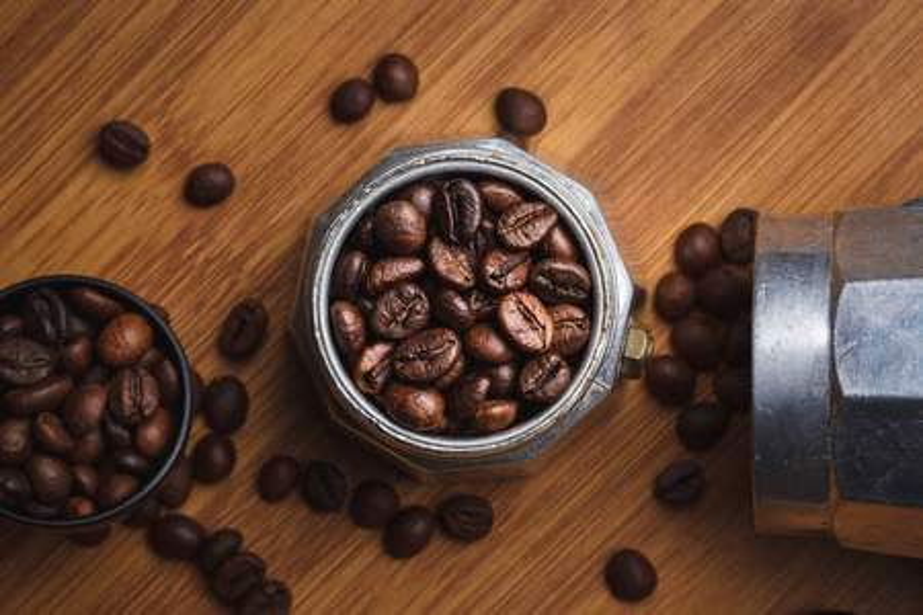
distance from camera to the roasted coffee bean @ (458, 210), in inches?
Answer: 11 inches
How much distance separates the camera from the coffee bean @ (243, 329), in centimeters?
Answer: 32 centimeters
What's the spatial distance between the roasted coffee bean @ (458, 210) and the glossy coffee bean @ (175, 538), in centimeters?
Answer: 10 centimeters
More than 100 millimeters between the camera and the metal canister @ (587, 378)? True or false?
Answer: true
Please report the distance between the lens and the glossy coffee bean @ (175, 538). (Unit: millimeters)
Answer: 315 millimeters
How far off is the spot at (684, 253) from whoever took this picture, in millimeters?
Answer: 319 millimeters
